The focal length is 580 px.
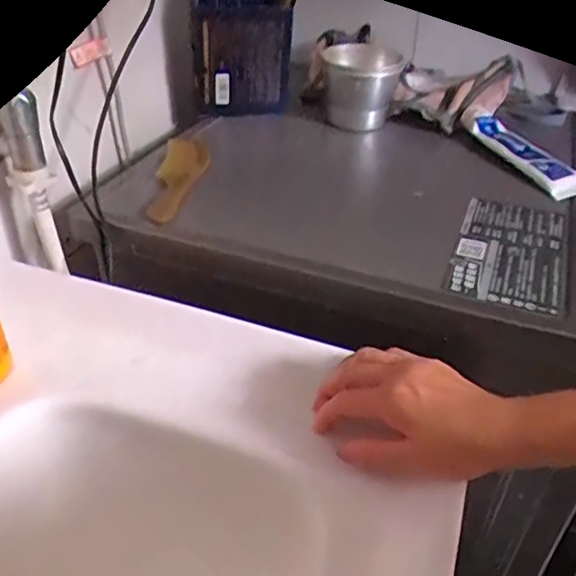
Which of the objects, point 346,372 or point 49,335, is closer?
point 346,372

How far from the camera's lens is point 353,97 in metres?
0.74

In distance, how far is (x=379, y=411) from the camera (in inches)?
14.39

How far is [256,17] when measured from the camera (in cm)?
73.0

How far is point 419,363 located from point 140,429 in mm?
210

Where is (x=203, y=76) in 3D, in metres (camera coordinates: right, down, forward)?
(-0.111, -0.280, 0.760)

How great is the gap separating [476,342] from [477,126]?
38.2 cm

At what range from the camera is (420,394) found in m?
0.36

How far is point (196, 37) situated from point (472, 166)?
1.261ft

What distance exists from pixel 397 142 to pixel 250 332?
1.364ft

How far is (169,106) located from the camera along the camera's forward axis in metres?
0.80

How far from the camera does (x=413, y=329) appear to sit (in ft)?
1.59

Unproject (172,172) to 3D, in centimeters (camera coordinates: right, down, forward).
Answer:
(-12.6, -12.6, 62.9)

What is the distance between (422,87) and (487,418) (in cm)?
60.1

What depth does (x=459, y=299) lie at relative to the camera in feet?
1.54

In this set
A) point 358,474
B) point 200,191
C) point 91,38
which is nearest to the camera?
point 358,474

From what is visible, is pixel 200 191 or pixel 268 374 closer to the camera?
pixel 268 374

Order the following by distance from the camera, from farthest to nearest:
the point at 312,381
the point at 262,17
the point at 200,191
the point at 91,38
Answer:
the point at 200,191 → the point at 262,17 → the point at 91,38 → the point at 312,381

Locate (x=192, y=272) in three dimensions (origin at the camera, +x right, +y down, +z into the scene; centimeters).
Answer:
(-9.2, -1.5, 55.9)

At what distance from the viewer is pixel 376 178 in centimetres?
79.7

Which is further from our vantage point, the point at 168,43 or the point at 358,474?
the point at 168,43

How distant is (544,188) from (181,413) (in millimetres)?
456

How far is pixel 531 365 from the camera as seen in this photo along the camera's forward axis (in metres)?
0.46
